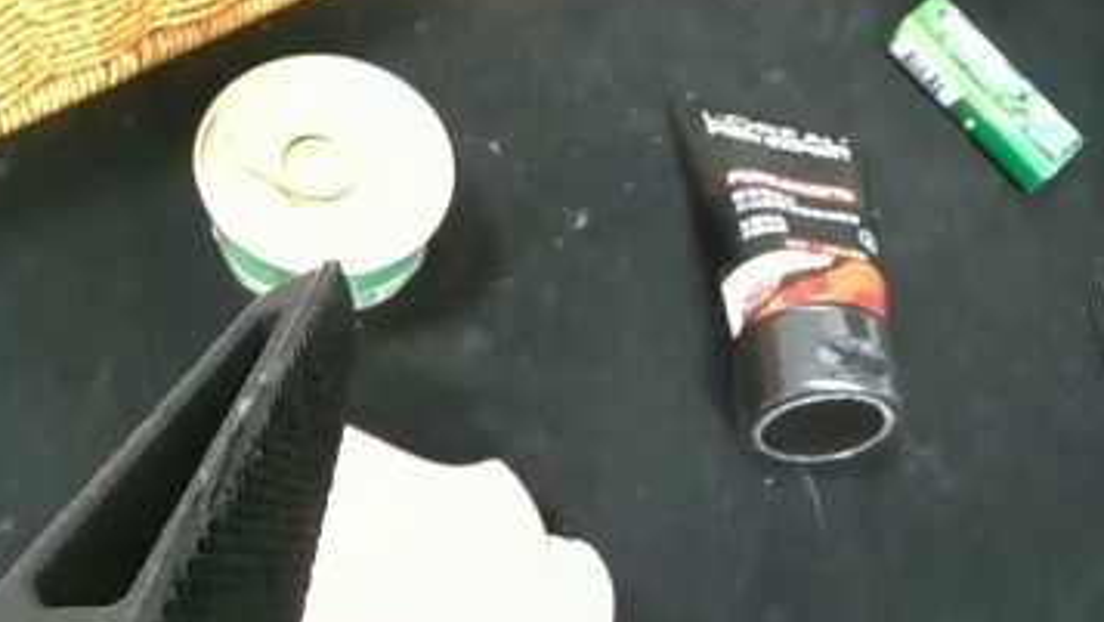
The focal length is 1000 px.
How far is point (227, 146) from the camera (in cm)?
25.7
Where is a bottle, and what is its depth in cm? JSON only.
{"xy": [446, 577], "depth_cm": 24.3}
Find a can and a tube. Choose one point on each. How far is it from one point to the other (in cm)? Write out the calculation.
Can: at (323, 143), depth ≈ 26.7 cm
Tube: at (780, 181), depth ≈ 32.1 cm
Gap across the image ≈ 13.0 cm
Depth gap = 32.1 - 26.7 = 5.4 cm
Distance = √(gap across the image² + depth gap²) = √(13.0² + 5.4²) = 14.1 cm
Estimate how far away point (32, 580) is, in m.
0.074
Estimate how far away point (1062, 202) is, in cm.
39.1
